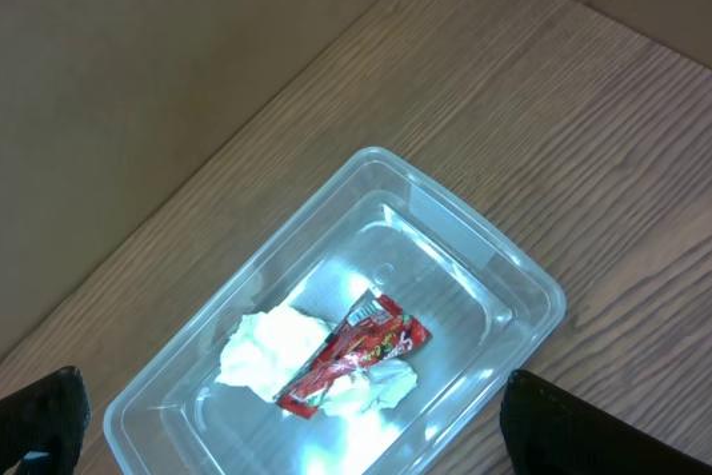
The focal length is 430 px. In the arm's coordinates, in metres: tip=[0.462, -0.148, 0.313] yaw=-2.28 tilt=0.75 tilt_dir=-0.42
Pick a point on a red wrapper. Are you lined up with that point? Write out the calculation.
Red wrapper: pixel (378, 334)
Where the gripper would land if lowered vertically: (381, 368)
Offset right in the image ≈ -0.001 m
Offset up in the image ≈ 0.028 m
Image right, in the arm's axes = (cos(yaw), sin(yaw)) = (cos(-2.28), sin(-2.28)) = (-0.651, -0.759)
Image up, in the arm's axes = (-sin(yaw), cos(yaw)) = (0.759, -0.651)
Move = offset right × image right + offset up × image up = -0.001 × (-0.651, -0.759) + 0.028 × (0.759, -0.651) = (0.022, -0.017) m
New position = tip + move = (0.462, -0.148) + (0.022, -0.017) = (0.484, -0.165) m
Length of the move = √(0.022² + (-0.017)²) = 0.028 m
Lined up (within 0.02 m)? 0.028 ≥ 0.02, so no
